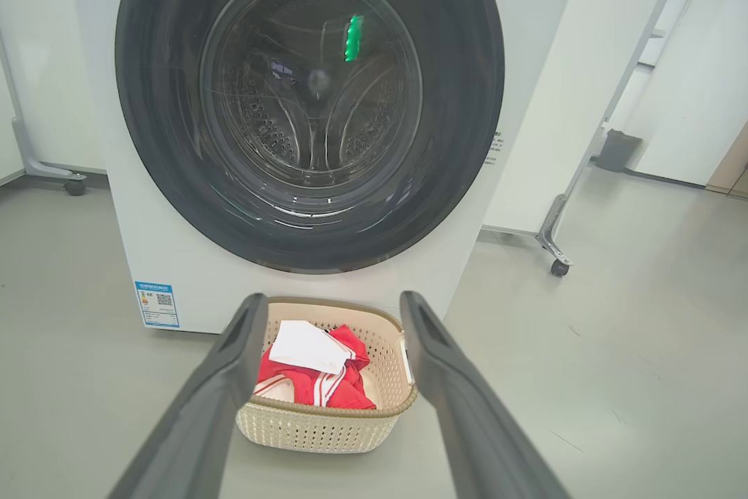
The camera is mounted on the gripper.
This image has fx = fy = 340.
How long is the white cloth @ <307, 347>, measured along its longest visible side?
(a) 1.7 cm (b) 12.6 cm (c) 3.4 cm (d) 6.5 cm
(b)

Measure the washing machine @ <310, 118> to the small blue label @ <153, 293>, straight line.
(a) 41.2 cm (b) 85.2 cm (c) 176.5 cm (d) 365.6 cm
(a)

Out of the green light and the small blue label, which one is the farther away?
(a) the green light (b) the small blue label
(b)

